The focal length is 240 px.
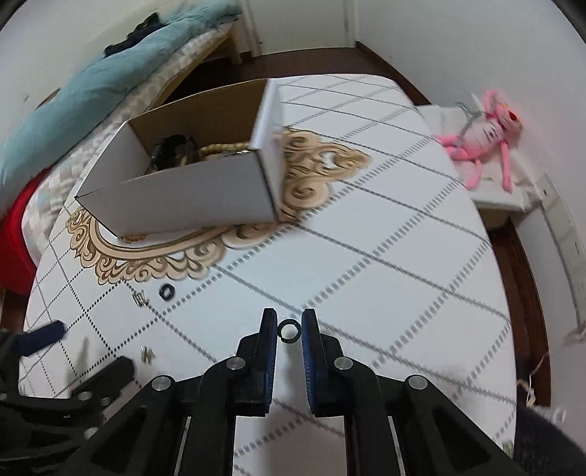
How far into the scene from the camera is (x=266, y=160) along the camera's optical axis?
143 mm

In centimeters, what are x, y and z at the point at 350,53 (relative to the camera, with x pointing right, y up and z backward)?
(47.3, 152.9, -154.1)

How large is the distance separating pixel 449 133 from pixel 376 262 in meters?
0.684

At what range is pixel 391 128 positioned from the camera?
236 mm

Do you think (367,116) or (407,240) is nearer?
(407,240)

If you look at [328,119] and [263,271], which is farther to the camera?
[328,119]

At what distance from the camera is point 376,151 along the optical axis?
0.216m

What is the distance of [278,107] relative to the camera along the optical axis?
7.70 inches

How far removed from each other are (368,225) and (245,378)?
5.49 inches

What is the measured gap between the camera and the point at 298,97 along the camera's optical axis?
0.293m

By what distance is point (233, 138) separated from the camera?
0.242 m

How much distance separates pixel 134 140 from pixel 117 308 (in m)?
0.187

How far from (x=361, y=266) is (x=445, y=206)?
9.6cm

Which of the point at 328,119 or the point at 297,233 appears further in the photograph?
the point at 328,119

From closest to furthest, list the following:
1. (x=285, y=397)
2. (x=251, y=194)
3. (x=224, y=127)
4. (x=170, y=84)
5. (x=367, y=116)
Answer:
(x=285, y=397) → (x=251, y=194) → (x=224, y=127) → (x=367, y=116) → (x=170, y=84)

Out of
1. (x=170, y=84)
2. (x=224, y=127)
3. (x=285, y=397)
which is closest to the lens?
(x=285, y=397)

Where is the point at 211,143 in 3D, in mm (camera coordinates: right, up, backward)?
(-89, 106, -245)

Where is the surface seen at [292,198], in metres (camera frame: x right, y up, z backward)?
(0.000, 0.032, -0.197)

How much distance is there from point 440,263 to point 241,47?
2307 millimetres

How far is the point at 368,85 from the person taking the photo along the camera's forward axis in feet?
0.983

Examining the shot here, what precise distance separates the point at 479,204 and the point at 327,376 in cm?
60.1

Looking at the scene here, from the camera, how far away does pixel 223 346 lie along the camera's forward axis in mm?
141

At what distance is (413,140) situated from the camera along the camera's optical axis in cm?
22.2
